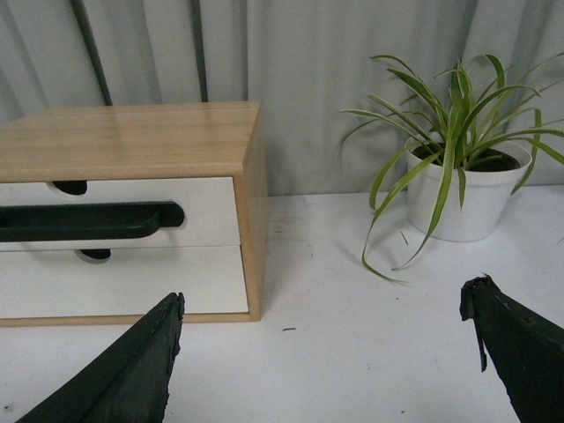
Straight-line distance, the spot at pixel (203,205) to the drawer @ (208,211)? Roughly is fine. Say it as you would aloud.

eight millimetres

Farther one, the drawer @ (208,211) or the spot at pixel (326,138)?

the spot at pixel (326,138)

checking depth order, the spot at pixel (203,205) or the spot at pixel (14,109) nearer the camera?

the spot at pixel (203,205)

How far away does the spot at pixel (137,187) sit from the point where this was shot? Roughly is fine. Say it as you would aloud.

three hundred thirty-one millimetres

